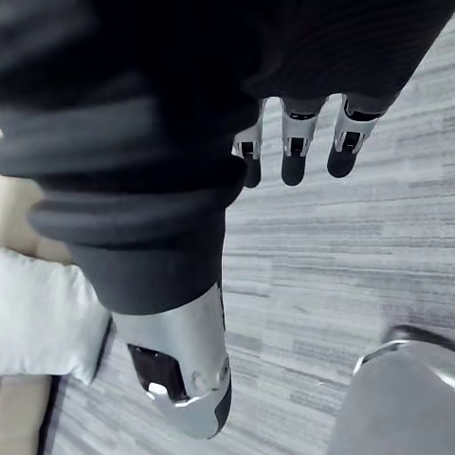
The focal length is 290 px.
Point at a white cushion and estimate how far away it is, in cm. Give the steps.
Location: (42, 319)
Edge pixels: (24, 373), (52, 263)
Size in pixels = sqrt((52 - 24)**2 + (373 - 263)**2) = 114 px
Actual size ~ 36.5 cm
Distance from the camera = focal length * actual size / size in pixels = 290 * 36.5 / 114 = 92.9 cm
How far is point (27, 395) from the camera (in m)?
1.015
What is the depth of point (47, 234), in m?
0.061
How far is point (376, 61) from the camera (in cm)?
6.7
